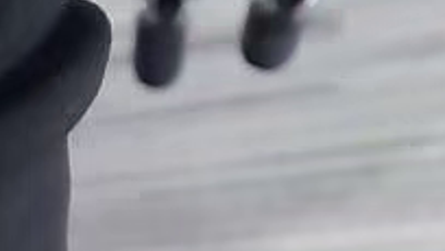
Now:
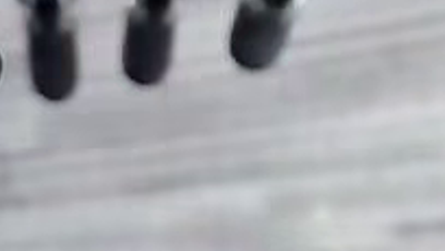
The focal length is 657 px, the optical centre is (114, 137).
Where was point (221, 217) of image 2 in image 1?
out of view
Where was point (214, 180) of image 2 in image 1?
out of view
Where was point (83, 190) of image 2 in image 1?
out of view
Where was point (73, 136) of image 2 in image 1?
hidden
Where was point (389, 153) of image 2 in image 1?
out of view
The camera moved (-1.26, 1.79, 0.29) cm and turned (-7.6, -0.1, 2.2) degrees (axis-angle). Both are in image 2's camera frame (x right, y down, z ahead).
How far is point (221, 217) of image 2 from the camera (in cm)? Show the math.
Match in image 1: out of view, so can't triangulate
Depth: about 58.1 cm
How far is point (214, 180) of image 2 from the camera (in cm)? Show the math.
Match in image 1: out of view, so can't triangulate
Depth: about 58.7 cm
